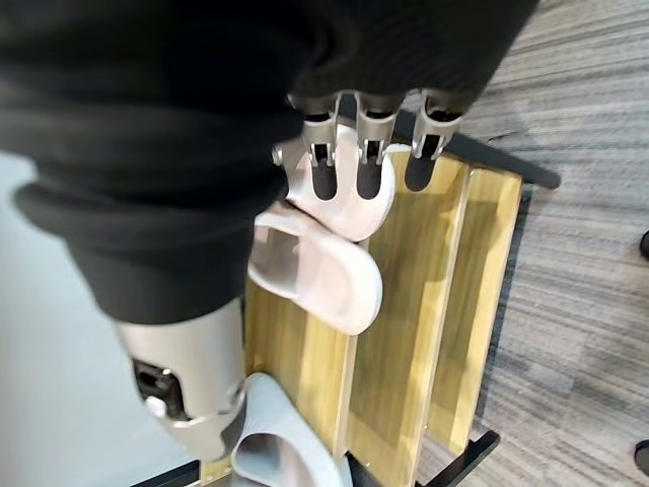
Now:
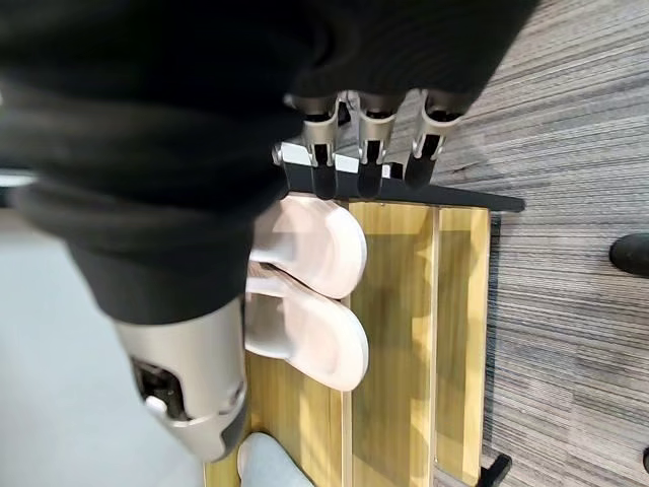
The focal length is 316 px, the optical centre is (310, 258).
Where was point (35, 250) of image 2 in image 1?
hidden
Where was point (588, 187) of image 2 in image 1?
[631, 168]
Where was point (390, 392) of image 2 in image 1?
[391, 353]
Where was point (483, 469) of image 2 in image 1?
[470, 441]
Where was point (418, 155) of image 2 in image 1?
on the gripper
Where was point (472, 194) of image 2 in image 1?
[508, 157]
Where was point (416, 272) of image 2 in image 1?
[436, 234]
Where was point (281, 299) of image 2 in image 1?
[298, 239]
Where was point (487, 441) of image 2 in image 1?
[478, 417]
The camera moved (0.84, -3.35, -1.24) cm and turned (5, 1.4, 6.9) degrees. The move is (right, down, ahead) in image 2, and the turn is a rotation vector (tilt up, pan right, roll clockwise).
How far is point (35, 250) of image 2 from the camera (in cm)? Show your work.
Match in image 1: hidden, so can't triangulate
Depth ≈ 32.9 cm
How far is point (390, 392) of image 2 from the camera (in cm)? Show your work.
Match in image 1: (391, 353)
Lens distortion: small
Without the rotation = (391, 353) rotated by (-5, -1.4, -6.9) degrees = (398, 373)
Disparity in y = 373 - 392 = -19 px
Pixels from centre = 373 - 258 = 115 px
Depth = (focal length · move down - pixels from centre · move ahead) / disparity = (316 · (-3.35) - 115 · (-1.24)) / (-19) = (-1058.6 - (-142.6)) / (-19) = -916 / (-19) = 48.2 cm
